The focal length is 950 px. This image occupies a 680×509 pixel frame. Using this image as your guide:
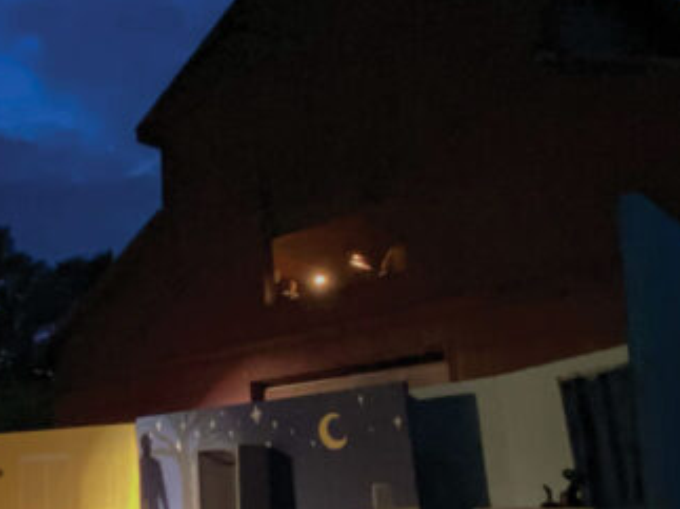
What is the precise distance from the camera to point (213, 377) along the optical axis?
12.5 meters

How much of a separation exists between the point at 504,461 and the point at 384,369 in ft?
7.49

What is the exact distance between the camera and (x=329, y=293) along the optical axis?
11652 mm

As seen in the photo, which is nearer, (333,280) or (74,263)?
(333,280)

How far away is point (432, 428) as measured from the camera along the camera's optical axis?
957 centimetres

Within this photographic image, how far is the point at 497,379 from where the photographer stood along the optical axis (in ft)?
30.3

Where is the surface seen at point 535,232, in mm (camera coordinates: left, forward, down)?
(-1826, 10136, -237)

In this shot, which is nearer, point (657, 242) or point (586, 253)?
point (657, 242)

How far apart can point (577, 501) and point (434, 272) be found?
3.60 meters

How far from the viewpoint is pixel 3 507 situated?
12762 millimetres

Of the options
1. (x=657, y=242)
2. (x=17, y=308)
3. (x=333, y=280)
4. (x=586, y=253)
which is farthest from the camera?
(x=17, y=308)

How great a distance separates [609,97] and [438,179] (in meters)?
1.88

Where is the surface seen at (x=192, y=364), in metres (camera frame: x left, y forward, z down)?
(2.01, 12.78, 1.49)

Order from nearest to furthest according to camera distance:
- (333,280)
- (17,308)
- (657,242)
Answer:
(657,242) < (333,280) < (17,308)

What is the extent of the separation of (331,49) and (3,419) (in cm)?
987

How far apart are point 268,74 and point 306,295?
311 centimetres

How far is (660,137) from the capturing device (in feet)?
31.5

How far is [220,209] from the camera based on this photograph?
13.0 m

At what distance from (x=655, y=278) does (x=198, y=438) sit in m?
7.94

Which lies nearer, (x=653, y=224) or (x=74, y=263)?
(x=653, y=224)

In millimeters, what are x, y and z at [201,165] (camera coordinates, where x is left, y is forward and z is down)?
(1998, 13457, -1274)

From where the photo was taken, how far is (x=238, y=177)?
12.9 m

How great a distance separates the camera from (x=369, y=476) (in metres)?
9.40
